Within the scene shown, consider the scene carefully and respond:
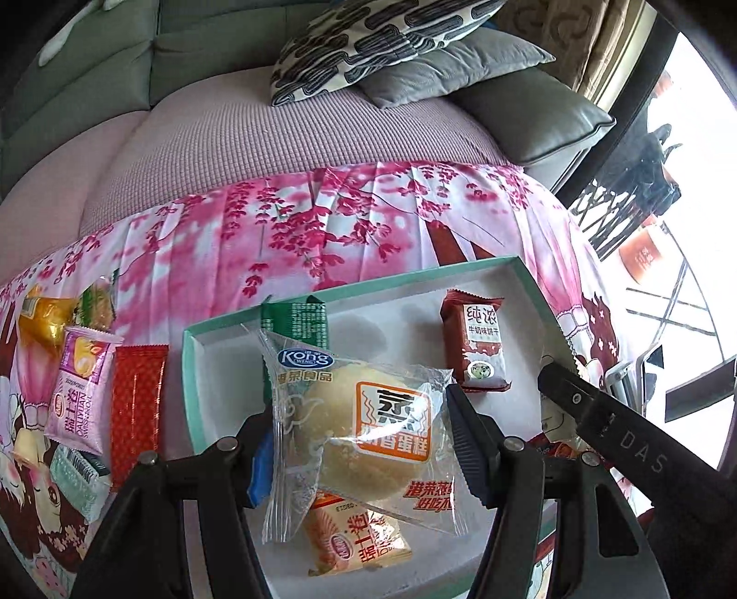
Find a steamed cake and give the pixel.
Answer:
[364,433]

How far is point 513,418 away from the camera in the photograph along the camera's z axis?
19.8 cm

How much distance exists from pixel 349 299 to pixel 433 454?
0.458 ft

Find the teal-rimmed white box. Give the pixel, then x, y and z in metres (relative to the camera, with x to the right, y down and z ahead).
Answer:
[189,369], at (-0.117, 0.034, 0.158)

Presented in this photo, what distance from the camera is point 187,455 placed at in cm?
15.3

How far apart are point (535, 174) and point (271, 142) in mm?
492

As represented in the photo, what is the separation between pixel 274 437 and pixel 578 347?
0.292 metres

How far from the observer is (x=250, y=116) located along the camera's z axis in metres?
0.317

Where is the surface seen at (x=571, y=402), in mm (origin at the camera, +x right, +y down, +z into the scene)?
(103, 43, 111)

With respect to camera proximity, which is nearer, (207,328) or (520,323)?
(207,328)

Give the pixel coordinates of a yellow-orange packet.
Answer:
[359,539]

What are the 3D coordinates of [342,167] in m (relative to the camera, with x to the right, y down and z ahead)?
(-0.030, -0.180, 0.306)

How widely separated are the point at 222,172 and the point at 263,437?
0.330 metres

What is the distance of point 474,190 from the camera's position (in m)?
0.314

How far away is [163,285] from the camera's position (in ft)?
0.669

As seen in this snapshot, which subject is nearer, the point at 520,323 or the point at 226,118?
the point at 520,323

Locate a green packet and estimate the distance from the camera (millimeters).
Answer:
[295, 318], 164 millimeters

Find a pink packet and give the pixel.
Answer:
(81, 387)

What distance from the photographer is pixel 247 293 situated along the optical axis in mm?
215

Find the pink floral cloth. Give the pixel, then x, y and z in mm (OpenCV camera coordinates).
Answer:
[277,240], at (-82, -70, 242)

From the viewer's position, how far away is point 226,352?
0.621ft

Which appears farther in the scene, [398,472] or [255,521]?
[255,521]

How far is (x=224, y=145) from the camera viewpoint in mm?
293
